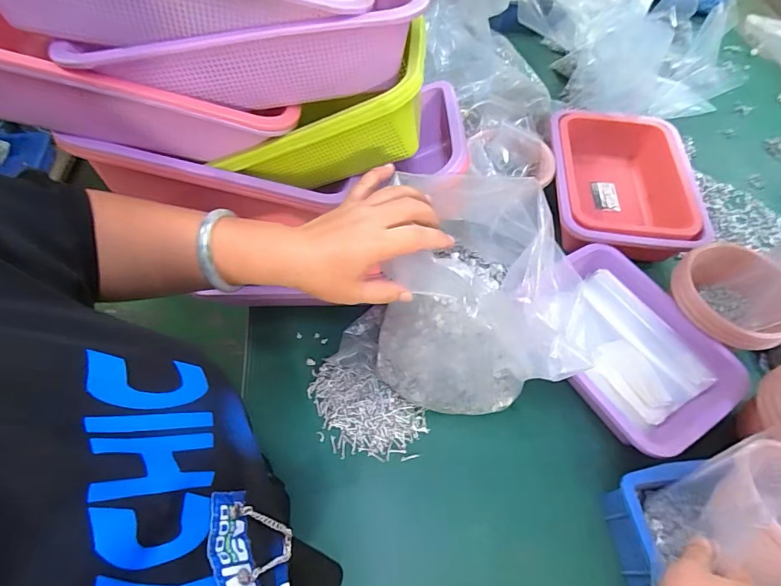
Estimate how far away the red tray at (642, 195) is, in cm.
72.8
